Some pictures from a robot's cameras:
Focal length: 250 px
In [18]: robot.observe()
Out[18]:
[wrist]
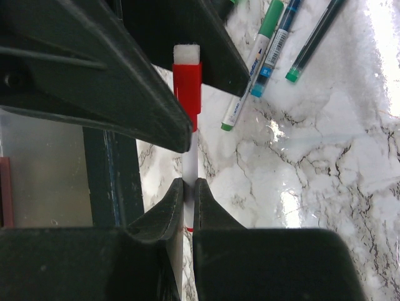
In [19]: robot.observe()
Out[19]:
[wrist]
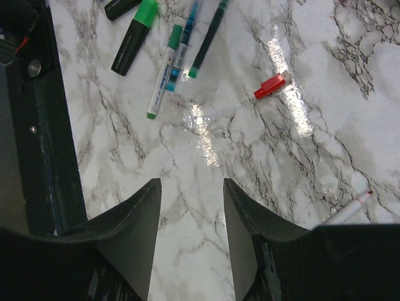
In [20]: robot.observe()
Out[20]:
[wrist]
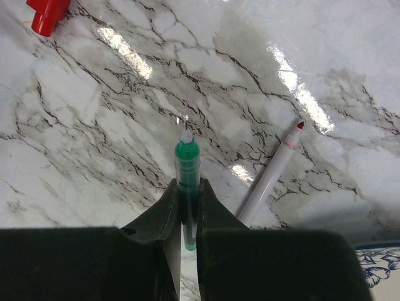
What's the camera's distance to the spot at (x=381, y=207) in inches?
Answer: 6.2
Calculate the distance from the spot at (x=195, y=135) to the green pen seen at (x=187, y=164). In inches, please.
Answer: 2.4
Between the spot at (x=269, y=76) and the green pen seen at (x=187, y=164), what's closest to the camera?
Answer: green pen seen at (x=187, y=164)
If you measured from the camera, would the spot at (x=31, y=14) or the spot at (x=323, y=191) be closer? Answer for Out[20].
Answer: spot at (x=31, y=14)
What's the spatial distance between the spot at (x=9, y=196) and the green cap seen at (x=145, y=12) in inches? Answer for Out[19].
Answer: 14.7
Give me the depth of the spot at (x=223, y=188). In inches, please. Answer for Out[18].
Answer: 10.1
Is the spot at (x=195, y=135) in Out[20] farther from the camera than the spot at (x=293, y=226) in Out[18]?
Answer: no
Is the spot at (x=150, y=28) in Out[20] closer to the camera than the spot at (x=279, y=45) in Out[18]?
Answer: yes
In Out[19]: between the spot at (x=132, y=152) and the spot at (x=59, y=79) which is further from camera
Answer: spot at (x=59, y=79)
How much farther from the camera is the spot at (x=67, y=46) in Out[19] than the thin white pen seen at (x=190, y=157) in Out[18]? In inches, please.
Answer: 9.8
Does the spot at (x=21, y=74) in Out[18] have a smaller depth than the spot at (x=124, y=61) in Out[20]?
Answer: yes
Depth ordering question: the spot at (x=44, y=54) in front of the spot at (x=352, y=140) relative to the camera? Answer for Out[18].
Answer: yes
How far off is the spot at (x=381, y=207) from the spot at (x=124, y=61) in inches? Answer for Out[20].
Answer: 7.1
